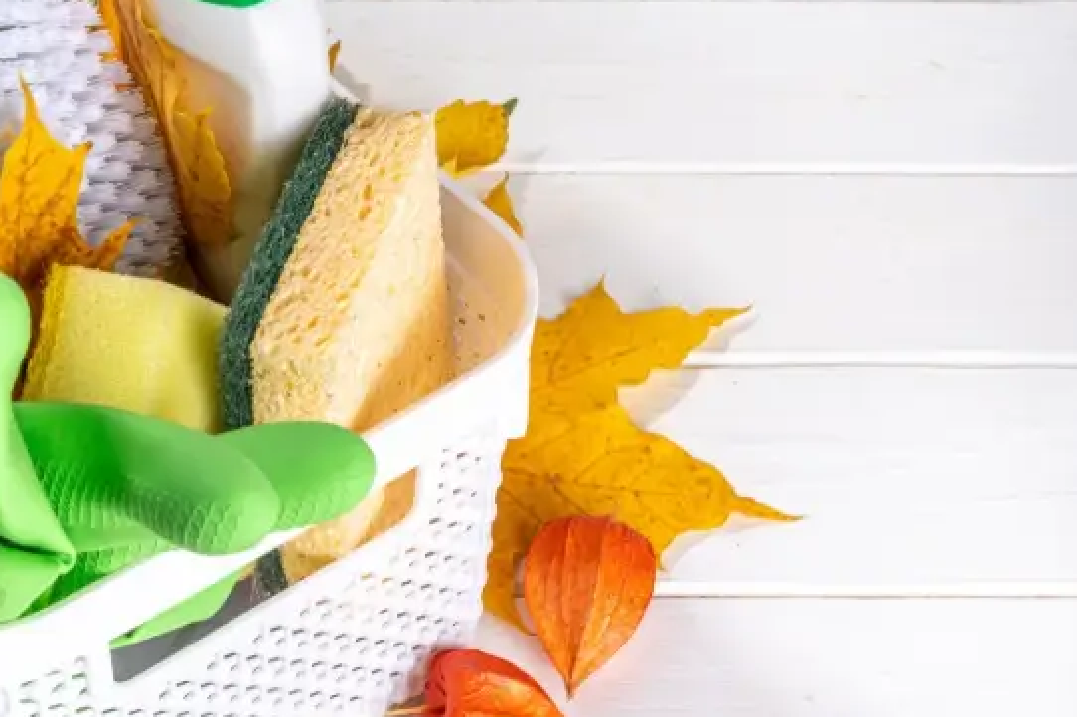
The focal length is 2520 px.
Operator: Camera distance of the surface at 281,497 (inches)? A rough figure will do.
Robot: Estimated at 24 inches.
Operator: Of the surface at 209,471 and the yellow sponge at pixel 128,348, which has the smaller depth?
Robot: The surface at 209,471.
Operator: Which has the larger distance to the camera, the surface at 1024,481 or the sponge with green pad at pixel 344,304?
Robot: The surface at 1024,481 is the farther one.
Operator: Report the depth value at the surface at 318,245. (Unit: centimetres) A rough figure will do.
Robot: Its depth is about 69 centimetres.
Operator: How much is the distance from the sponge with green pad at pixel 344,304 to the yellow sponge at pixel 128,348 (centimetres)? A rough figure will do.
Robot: About 6 centimetres.
